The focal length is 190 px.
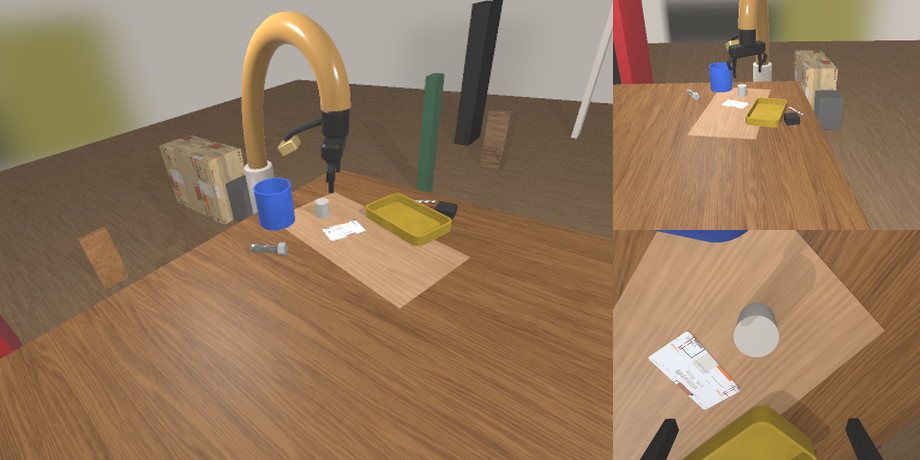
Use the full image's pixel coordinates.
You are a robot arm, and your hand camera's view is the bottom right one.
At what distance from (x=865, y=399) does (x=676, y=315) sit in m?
0.227

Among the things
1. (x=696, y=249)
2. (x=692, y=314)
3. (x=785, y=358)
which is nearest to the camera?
(x=696, y=249)

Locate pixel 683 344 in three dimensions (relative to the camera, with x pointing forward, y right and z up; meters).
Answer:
(0.182, -0.081, 0.001)

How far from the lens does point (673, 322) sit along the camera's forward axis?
172mm

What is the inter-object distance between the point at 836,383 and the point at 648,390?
20.9cm

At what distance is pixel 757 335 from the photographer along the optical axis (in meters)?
0.139

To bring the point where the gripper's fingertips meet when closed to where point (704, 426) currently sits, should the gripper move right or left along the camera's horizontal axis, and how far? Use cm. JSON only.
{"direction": "left", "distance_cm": 7.6}

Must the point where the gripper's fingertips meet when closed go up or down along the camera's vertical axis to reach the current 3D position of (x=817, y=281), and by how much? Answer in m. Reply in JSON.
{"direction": "up", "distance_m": 0.102}

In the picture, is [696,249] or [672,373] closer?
[696,249]

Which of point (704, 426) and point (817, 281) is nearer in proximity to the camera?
point (817, 281)

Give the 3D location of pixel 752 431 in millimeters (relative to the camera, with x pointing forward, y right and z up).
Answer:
(236, -18, -110)

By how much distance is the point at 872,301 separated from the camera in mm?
171

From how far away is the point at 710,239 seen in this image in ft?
0.366

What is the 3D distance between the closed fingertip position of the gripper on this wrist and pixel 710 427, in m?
0.153

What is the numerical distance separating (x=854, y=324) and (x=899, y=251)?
0.067 meters

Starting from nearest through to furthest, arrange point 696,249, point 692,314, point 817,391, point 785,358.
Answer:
point 696,249 < point 692,314 < point 785,358 < point 817,391

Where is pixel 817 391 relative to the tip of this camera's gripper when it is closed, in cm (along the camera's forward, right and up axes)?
(10.5, 6.1, -0.6)

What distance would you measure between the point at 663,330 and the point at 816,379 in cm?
16.3

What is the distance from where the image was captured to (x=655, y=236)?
0.142 metres

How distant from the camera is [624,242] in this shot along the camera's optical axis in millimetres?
144

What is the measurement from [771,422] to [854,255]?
0.586ft

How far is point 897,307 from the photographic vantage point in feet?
0.571

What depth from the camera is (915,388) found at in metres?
0.218

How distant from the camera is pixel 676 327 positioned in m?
0.175

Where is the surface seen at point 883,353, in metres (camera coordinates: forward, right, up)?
(0.196, 0.122, -0.009)

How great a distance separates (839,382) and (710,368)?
0.142 metres

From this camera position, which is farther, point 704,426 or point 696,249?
point 704,426
